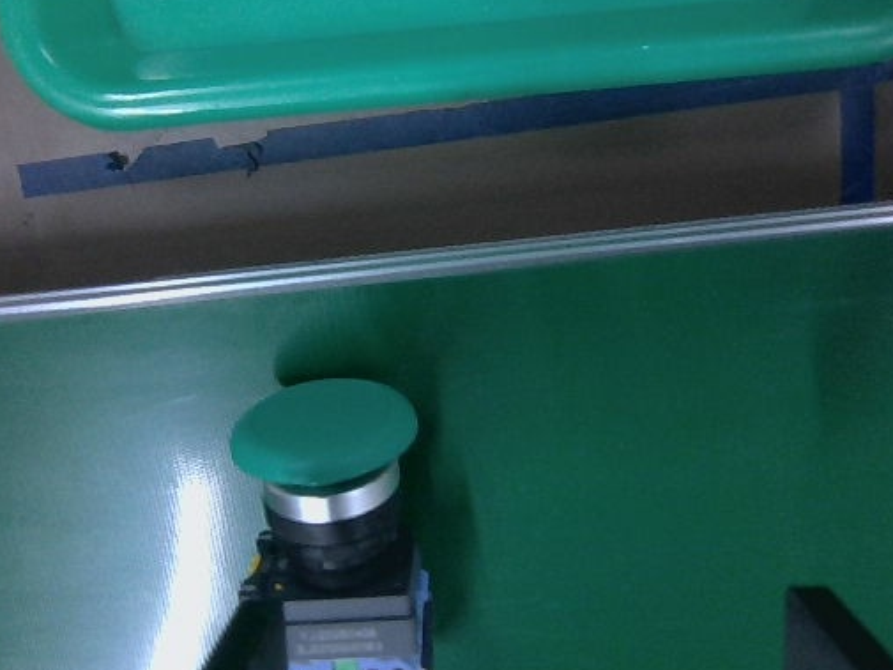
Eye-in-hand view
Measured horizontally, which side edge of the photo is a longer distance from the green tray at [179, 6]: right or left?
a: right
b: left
a: right
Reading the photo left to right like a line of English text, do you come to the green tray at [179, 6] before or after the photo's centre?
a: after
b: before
b: before
